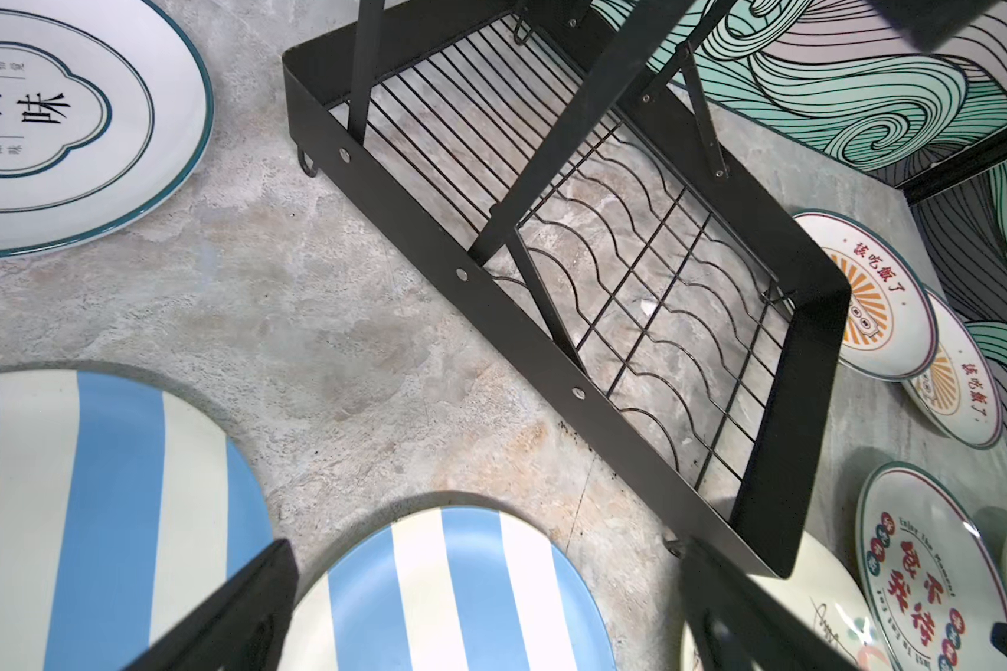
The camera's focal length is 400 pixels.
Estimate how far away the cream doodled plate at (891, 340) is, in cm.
44.2
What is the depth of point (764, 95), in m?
0.564
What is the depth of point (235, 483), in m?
0.206
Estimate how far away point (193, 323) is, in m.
0.228
